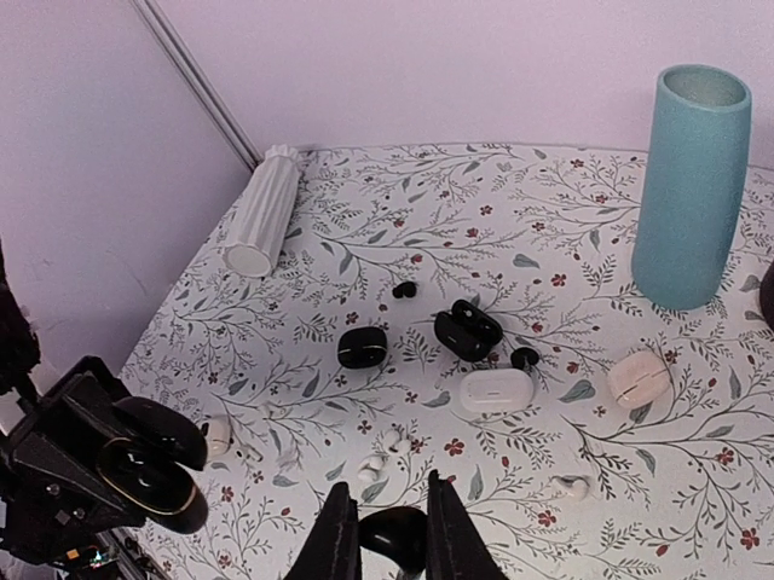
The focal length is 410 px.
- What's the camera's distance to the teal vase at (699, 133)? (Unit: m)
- 0.201 m
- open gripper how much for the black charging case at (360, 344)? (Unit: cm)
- 5.1 cm
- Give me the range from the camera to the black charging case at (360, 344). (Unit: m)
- 0.420 m
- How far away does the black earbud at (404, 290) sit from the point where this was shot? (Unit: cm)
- 46.3 cm
